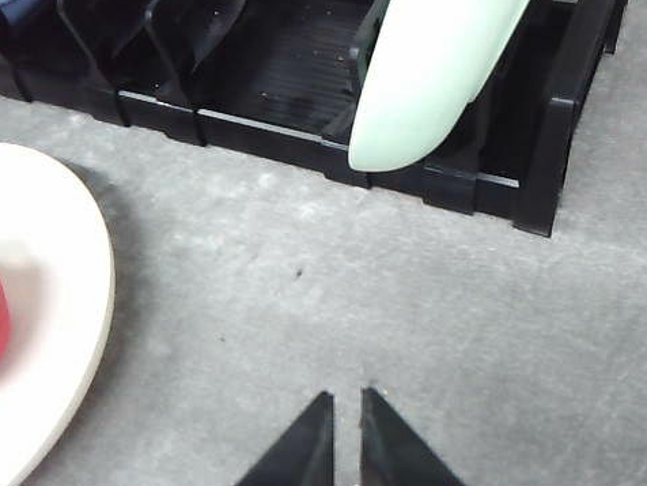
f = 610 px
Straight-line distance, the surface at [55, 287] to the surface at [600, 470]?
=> Around 24.5 cm.
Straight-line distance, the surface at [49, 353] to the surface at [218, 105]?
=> Around 14.2 cm.
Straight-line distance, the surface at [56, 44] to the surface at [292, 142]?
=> Around 17.4 cm.
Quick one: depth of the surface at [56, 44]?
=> Around 36.4 cm.
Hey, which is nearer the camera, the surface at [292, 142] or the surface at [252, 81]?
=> The surface at [292, 142].
